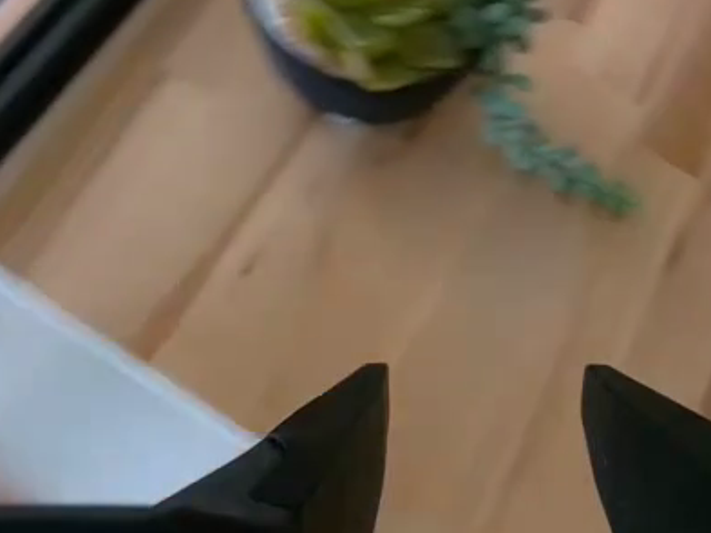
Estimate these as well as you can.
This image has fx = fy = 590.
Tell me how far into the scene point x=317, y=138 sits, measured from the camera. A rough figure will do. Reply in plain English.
Its depth is about 28 centimetres.
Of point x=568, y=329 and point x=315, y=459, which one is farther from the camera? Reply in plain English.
Point x=568, y=329 is further away.
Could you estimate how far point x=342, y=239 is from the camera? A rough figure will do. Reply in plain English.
Its depth is about 26 centimetres.
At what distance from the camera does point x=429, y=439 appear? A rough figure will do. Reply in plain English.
I'd say 24 centimetres.
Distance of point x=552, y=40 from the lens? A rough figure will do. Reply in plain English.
Somewhere near 30 centimetres.
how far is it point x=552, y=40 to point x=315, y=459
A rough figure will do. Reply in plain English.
Roughly 29 centimetres.
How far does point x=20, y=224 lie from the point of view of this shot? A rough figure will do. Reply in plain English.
It's about 26 centimetres away.
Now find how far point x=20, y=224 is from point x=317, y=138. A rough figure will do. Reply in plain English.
Roughly 13 centimetres.
